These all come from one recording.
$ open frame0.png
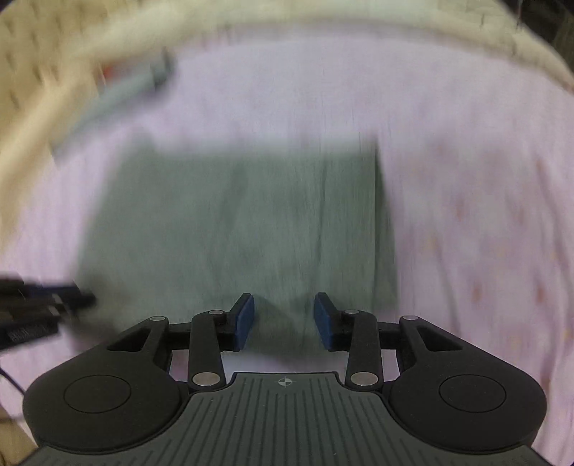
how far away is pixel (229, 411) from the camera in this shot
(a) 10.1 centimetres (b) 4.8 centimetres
b
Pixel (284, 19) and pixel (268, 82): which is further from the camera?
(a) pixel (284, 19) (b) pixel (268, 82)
a
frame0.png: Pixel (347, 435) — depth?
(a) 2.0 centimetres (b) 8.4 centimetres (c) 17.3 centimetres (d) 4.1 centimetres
d
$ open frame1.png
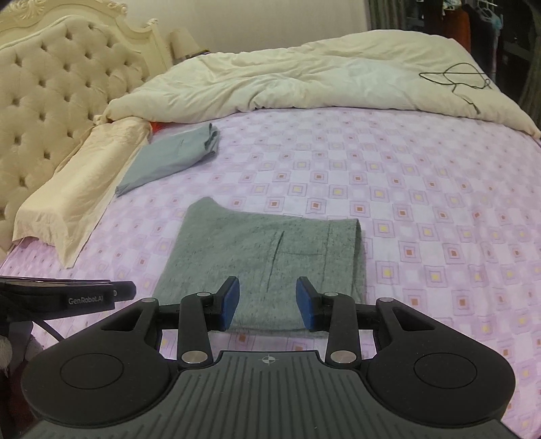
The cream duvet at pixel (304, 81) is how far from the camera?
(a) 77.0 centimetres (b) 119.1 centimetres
a
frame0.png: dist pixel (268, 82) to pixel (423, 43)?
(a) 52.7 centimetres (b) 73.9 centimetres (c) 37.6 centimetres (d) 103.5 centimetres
c
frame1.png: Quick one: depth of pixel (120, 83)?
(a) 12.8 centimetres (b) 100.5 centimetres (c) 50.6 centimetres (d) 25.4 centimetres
b
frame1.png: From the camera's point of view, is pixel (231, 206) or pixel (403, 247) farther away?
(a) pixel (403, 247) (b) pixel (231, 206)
b
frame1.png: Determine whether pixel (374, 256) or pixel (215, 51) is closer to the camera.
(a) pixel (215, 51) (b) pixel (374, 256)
b
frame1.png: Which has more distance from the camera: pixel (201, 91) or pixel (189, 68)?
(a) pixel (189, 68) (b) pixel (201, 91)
a
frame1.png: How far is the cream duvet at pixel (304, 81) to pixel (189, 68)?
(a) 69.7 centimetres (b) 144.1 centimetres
a
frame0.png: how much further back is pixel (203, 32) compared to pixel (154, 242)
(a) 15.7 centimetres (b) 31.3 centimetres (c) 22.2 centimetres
b
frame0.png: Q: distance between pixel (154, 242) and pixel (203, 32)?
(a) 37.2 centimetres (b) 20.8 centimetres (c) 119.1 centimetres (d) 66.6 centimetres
d
